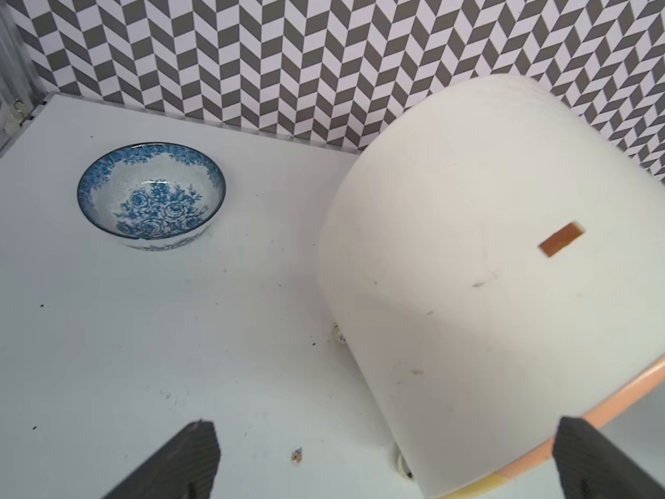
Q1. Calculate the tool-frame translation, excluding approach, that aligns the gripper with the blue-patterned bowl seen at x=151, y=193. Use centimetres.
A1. left: 23.1; down: 5.9

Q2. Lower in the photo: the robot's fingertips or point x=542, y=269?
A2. The robot's fingertips

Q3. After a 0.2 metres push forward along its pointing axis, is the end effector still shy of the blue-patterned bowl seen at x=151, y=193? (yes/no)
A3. Yes

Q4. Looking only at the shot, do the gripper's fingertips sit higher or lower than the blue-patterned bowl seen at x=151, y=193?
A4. Lower

